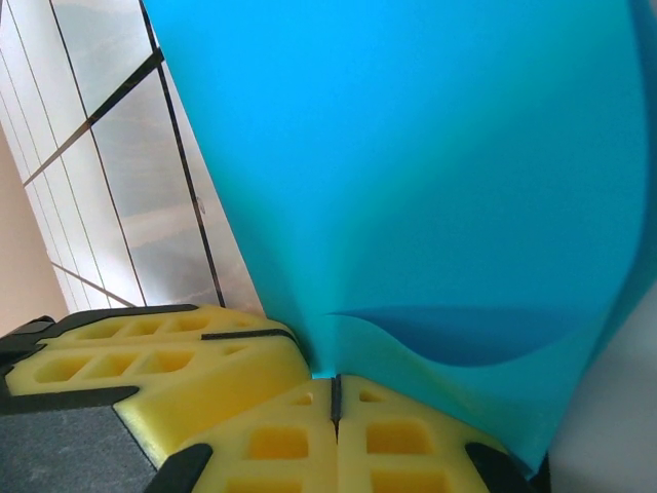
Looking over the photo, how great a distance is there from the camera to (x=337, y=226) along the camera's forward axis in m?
0.079

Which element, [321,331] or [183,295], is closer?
[321,331]

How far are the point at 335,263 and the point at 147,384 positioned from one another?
0.146 ft

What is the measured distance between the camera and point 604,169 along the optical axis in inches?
1.67

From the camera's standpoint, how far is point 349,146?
0.069 metres

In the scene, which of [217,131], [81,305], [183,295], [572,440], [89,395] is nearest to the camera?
[572,440]

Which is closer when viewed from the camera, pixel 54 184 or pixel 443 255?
pixel 443 255

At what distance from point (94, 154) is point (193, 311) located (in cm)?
13.3

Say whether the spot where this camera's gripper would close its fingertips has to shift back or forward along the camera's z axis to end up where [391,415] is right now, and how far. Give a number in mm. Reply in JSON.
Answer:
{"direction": "back", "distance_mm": 22}

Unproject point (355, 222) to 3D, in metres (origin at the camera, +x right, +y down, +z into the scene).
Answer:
(0.005, -0.005, 0.074)

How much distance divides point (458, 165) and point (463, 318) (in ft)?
0.077

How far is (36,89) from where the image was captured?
264 millimetres

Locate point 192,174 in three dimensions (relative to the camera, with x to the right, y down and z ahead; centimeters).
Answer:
(-4.1, -2.3, 12.3)

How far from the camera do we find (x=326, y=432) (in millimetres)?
66

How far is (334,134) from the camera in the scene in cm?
7.1

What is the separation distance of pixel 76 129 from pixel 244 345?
0.620 ft

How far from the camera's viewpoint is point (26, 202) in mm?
518

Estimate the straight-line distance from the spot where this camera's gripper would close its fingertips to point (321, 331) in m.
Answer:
0.016

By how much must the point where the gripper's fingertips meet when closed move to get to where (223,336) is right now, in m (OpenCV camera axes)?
(-0.028, -0.013, 0.007)

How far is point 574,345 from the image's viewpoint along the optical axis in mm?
51

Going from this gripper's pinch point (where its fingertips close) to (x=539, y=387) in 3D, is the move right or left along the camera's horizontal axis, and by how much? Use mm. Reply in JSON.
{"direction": "right", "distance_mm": 27}

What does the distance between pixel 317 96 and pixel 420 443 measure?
0.206 feet

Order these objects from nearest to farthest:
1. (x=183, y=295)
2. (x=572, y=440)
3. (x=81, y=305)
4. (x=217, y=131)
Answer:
(x=572, y=440) → (x=217, y=131) → (x=183, y=295) → (x=81, y=305)

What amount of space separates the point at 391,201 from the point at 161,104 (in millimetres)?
93

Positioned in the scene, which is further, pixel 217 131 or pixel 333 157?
pixel 217 131

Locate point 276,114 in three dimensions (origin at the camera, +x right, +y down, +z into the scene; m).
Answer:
(-0.010, -0.027, 0.081)

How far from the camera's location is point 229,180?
0.105 meters
